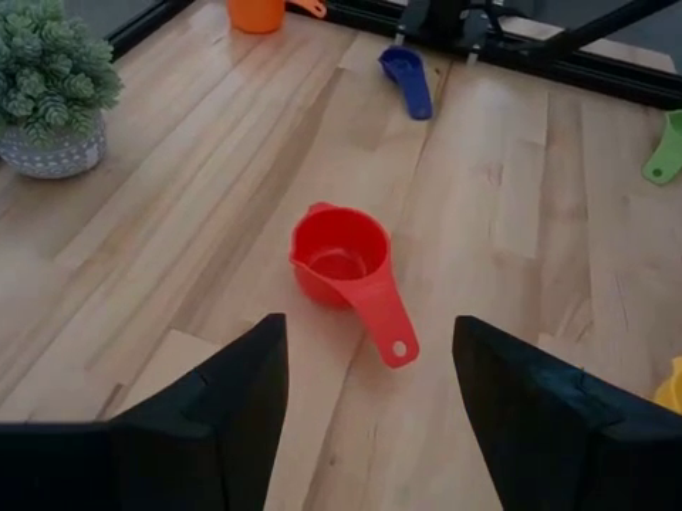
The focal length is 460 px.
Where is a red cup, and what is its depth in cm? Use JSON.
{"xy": [341, 243], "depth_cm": 40.0}
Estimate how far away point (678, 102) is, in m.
0.624
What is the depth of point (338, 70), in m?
0.603
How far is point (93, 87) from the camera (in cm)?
37.3
